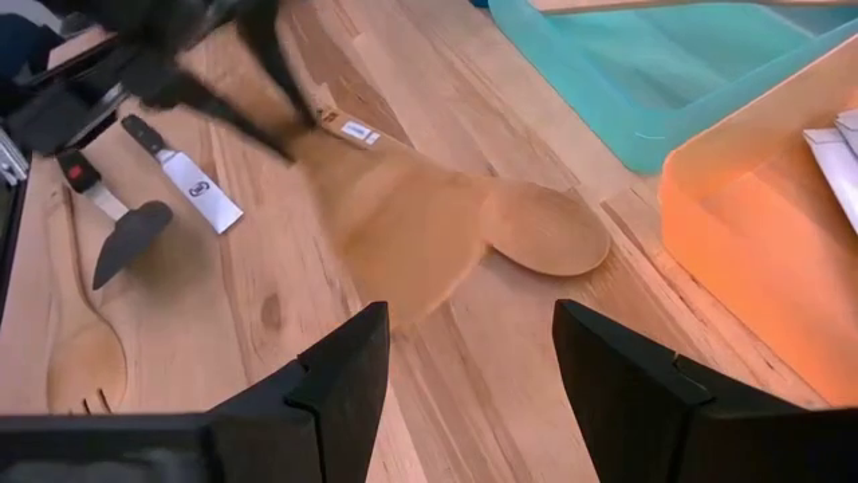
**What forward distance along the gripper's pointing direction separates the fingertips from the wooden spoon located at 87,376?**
~0.170 m.

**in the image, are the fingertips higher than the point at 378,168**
No.

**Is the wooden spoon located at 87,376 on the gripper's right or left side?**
Left.

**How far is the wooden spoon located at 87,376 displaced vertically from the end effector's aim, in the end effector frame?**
Down by 0.151 m.

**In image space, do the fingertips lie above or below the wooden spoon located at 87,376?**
Above.

